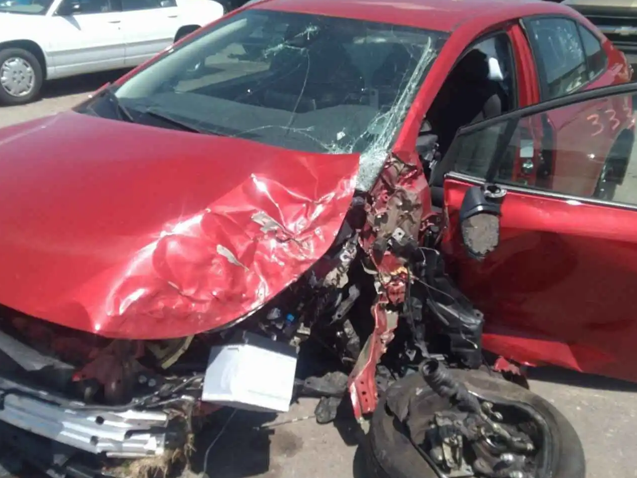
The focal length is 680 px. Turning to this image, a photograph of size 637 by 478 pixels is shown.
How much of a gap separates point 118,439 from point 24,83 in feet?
24.4

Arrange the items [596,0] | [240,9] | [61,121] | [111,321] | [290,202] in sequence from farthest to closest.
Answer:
[596,0]
[240,9]
[61,121]
[290,202]
[111,321]

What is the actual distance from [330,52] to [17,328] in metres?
1.96

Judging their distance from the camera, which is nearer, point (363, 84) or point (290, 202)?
point (290, 202)

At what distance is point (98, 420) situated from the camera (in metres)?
2.10

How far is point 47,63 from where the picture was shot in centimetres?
858

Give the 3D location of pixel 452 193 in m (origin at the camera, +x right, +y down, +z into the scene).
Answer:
(0.58, -0.20, 2.97)

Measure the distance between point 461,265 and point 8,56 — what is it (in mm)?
7143

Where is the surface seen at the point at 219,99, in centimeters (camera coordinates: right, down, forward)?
(-48, -68, 332)

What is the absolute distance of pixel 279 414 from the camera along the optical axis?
2.99m

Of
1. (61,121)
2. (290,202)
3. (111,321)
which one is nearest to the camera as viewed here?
(111,321)

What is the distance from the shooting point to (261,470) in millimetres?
2680

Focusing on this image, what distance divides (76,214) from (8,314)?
42 cm

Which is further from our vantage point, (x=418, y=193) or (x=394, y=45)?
(x=394, y=45)

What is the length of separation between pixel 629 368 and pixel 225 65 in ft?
8.10

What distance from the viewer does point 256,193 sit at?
8.24ft

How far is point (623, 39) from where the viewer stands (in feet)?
29.1

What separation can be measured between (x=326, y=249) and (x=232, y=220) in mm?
351

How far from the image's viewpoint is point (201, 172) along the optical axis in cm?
257

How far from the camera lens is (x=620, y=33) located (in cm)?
886

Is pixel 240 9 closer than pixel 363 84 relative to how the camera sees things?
No

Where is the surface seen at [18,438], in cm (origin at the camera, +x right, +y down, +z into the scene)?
(-100, 66, 225)

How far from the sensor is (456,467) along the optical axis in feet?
7.93
